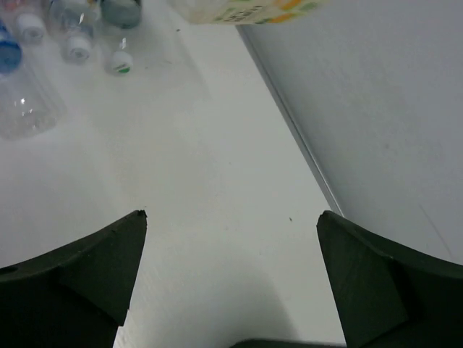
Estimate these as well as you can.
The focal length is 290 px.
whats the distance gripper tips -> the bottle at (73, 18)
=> 425 millimetres
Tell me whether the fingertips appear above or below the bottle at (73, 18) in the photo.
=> below
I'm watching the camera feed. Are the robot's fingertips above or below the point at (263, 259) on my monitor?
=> above
